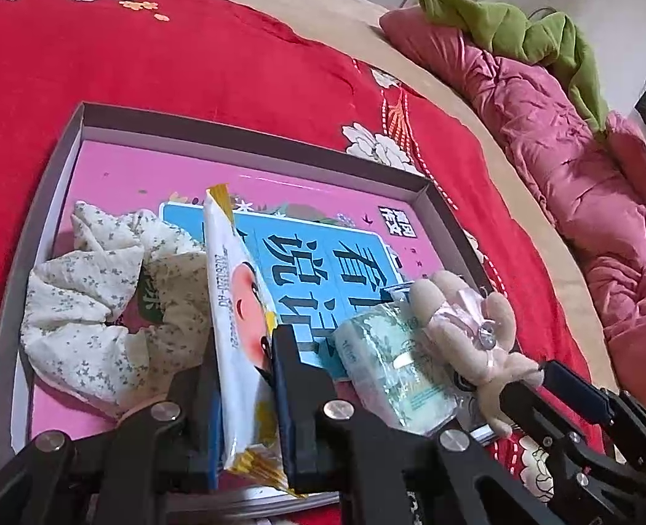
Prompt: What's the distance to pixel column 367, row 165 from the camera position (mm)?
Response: 309 mm

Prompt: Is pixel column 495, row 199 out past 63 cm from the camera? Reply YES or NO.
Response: NO

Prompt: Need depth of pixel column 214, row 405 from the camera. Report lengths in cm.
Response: 8.3 cm

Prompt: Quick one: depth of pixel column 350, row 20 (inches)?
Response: 33.5 in

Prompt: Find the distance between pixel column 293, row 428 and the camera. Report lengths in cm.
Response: 7.8 cm

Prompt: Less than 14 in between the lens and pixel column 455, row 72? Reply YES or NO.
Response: NO

